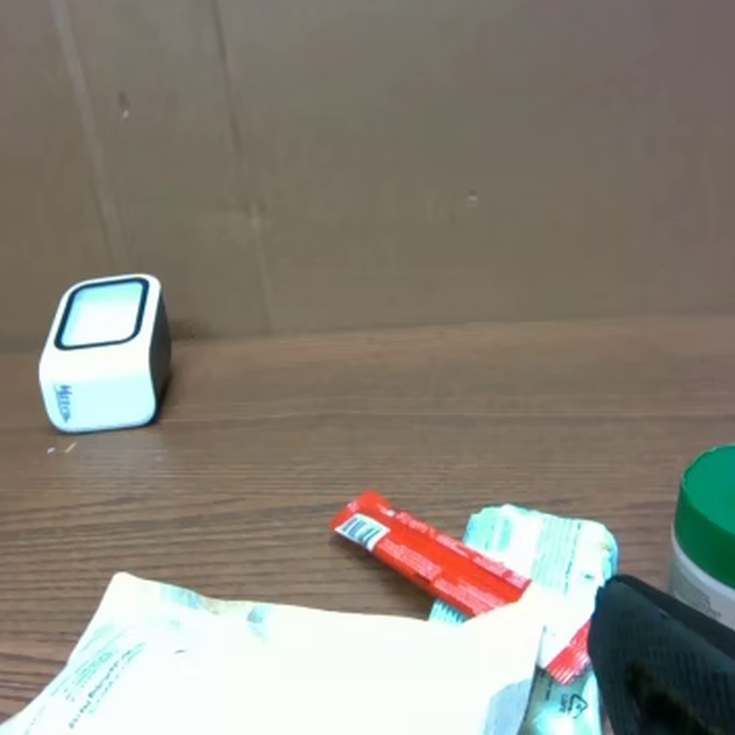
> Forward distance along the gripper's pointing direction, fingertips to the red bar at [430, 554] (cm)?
18.1
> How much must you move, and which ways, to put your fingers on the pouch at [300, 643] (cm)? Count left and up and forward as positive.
(-1.0, -14.6, +12.7)
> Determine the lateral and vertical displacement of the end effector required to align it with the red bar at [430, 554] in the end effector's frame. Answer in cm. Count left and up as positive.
(-7.4, -14.6)
